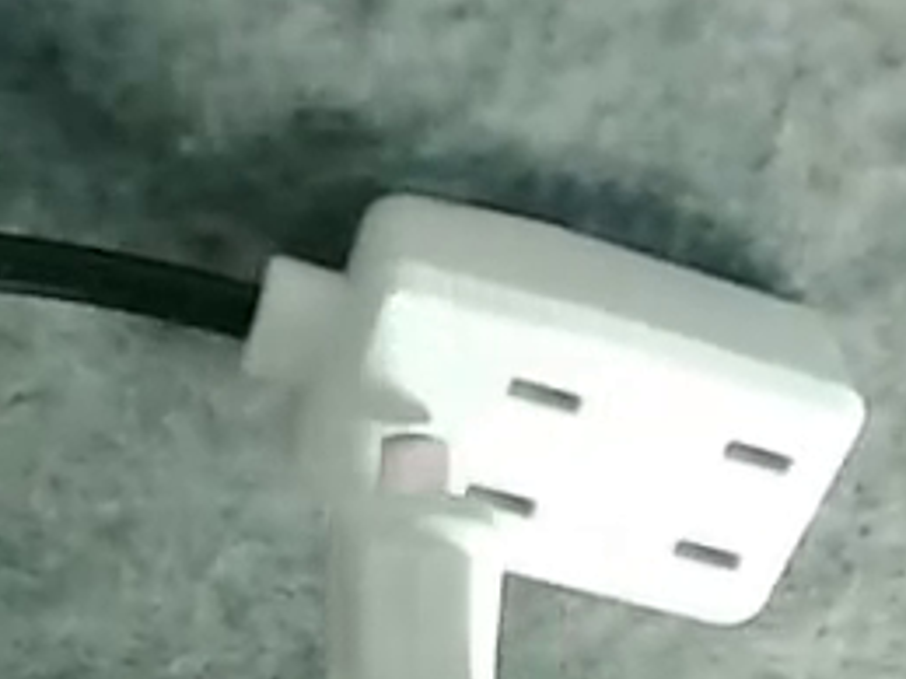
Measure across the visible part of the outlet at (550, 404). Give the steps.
True size ≈ 5.5 cm
Edges: (260, 312), (823, 492)
Size in the image = √((823 - 260)² + (492 - 312)²) = 591 px
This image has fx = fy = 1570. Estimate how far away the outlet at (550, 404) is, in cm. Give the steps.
Depth = focal length × true size / size in the image = 1570 × 5.5 / 591 = 14.6 cm
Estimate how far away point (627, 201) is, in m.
0.15
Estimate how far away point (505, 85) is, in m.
0.14
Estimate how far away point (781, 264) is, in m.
0.16
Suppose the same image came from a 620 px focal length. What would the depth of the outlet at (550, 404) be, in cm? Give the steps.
Depth = focal length × true size / size in the image = 620 × 5.5 / 591 = 5.8 cm
